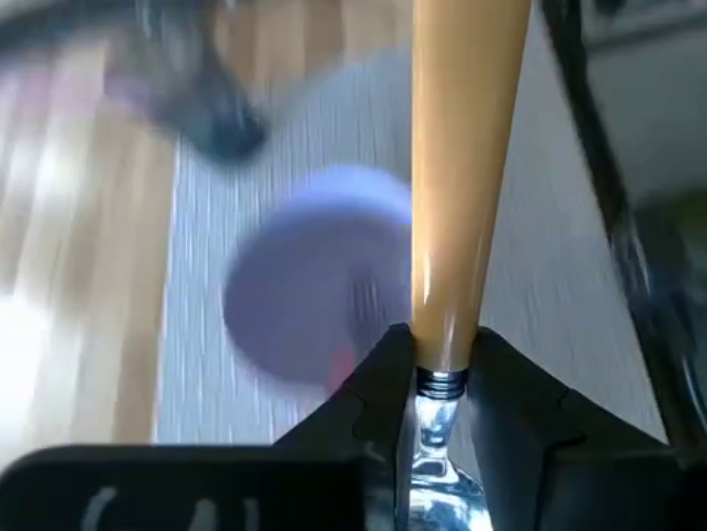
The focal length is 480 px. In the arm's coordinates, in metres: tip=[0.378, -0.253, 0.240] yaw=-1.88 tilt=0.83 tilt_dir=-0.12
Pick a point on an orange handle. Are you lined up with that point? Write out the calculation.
Orange handle: pixel (463, 161)
Going straight down, the gripper lands at: (448, 353)
Error right in the picture ≈ 0.009 m
Error up in the picture ≈ 0.023 m
Picture right, in the arm's axes = (cos(yaw), sin(yaw)) = (cos(-1.88), sin(-1.88)) = (-0.304, -0.953)
Picture up, in the arm's axes = (-sin(yaw), cos(yaw)) = (0.953, -0.304)
Move = error right · picture right + error up · picture up = 0.009 · (-0.304, -0.953) + 0.023 · (0.953, -0.304) = (0.019, -0.016) m
New position = tip + move = (0.378, -0.253) + (0.019, -0.016) = (0.397, -0.269) m
Distance to move = √(0.019² + (-0.016)²) = 0.025 m
Lined up (within 0.02 m)? 0.025 ≥ 0.02, so no
